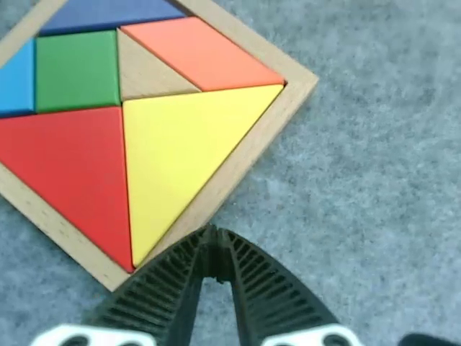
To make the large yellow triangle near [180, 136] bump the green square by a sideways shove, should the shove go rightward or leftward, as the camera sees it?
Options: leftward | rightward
leftward

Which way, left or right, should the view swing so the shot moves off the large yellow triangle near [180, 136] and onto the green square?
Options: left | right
left

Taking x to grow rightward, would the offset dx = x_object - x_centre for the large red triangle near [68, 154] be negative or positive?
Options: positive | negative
negative

